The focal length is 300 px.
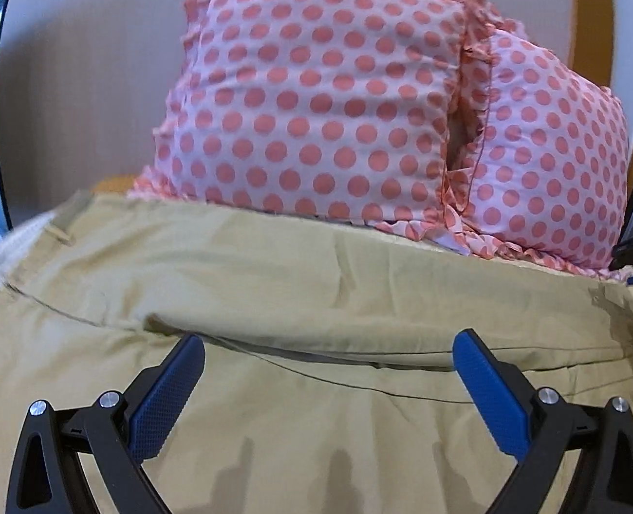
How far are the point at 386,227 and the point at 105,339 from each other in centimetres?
34.7

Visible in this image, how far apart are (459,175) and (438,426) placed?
409 mm

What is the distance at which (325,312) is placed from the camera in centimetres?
23.0

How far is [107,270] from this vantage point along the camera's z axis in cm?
23.9

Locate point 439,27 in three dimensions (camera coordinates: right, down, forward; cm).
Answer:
(18.2, -34.6, 32.8)

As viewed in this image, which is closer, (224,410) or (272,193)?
(224,410)

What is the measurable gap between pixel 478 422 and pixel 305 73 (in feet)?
1.39

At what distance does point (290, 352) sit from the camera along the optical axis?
20.4cm

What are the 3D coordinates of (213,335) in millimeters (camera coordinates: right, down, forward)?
(-72, 55, 198)

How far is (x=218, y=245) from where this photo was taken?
296 mm

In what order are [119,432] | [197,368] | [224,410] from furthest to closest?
1. [224,410]
2. [197,368]
3. [119,432]

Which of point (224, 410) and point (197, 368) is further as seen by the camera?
point (224, 410)

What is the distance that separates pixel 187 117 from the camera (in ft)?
1.21

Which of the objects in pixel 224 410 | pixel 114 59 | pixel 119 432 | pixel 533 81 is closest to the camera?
pixel 119 432

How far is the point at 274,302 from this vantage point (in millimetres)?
245

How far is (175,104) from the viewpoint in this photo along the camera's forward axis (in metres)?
0.41

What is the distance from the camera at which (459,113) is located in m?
0.44

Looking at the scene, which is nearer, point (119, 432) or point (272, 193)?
point (119, 432)

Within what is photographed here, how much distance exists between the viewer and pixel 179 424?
143mm

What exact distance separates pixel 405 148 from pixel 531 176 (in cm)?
21.0

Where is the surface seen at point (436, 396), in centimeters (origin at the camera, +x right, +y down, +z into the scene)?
(8.3, 9.9, 18.3)

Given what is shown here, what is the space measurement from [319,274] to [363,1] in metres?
0.39

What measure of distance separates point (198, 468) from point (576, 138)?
1.988ft
